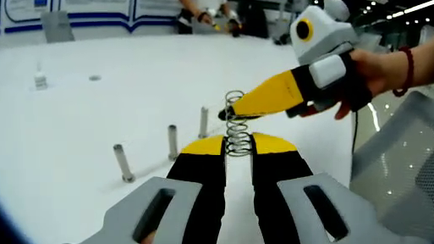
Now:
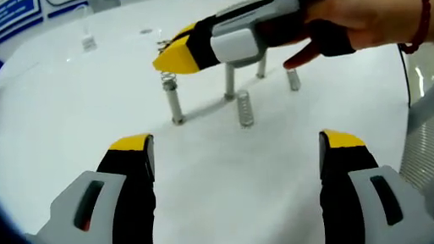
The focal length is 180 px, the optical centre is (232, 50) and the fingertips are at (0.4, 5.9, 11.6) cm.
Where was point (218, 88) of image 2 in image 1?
[163, 149]
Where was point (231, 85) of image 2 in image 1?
[174, 146]
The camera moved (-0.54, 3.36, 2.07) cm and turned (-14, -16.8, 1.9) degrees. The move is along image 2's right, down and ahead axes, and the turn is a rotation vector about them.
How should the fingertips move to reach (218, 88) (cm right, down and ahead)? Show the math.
In image 1: (163, 149)
Lens distortion: too large to triangulate
Estimated depth ≈ 25.7 cm
Right of the camera = (x − centre x) × depth ÷ focal length = (218 − 232) × 25.7 ÷ 180 = -2.0 cm
Down from the camera = (y − centre y) × depth ÷ focal length = (88 − 50) × 25.7 ÷ 180 = 5.4 cm
From the fingertips = (right, down, depth) − fingertips = (-2.0, 5.4, 25.7) − (0.4, 5.9, 11.6) = (-2.4, -0.5, 14.1) cm
Would closing now pinch that exact spot? no
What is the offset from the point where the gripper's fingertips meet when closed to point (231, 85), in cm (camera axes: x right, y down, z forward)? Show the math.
In image 1: (174, 146)
Lens distortion: too large to triangulate
Estimated depth ≈ 22.7 cm
Right of the camera = (x − centre x) × depth ÷ focal length = (231 − 232) × 22.7 ÷ 180 = -0.1 cm
Down from the camera = (y − centre y) × depth ÷ focal length = (85 − 50) × 22.7 ÷ 180 = 4.4 cm
From the fingertips = (right, down, depth) − fingertips = (-0.1, 4.4, 22.7) − (0.4, 5.9, 11.6) = (-0.5, -1.5, 11.1) cm
Would closing now pinch that exact spot? no
